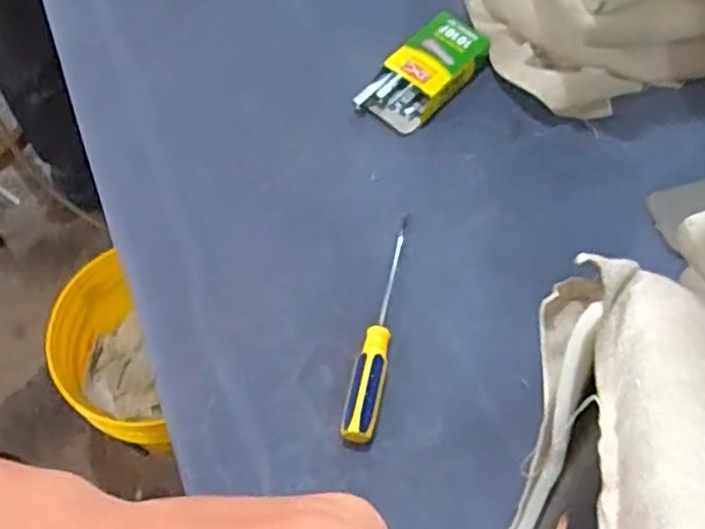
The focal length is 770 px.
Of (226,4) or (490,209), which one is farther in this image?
(226,4)

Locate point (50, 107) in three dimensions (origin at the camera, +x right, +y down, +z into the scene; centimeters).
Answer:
(-58.3, -30.3, 152.2)

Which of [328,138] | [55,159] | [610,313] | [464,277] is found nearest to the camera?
[610,313]

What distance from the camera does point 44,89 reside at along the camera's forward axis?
4.874 ft

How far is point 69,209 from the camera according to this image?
1.736 m

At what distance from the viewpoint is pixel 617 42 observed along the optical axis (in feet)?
2.549

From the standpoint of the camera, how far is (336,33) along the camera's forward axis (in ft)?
3.080

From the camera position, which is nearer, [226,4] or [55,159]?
[226,4]

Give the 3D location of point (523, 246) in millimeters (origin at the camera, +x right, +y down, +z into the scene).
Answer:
(179, -18, 795)

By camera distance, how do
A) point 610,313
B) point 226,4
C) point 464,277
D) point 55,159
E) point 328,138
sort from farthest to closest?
point 55,159 > point 226,4 > point 328,138 > point 464,277 > point 610,313

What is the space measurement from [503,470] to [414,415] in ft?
0.322

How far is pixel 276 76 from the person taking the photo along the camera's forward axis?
91.3 centimetres

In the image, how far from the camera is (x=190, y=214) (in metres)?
0.842

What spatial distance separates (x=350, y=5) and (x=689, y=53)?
0.408 meters

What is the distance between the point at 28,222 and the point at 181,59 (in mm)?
1005

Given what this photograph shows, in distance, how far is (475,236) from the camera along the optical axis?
80.4cm

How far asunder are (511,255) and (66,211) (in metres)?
1.247

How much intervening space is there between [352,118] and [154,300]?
298 millimetres

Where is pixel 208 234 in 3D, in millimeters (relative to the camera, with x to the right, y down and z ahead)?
(-154, -32, 831)

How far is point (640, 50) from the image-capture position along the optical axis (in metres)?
0.815

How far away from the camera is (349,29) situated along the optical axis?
940 millimetres

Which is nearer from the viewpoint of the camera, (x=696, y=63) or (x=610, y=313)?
(x=610, y=313)

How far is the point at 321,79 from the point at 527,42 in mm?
246
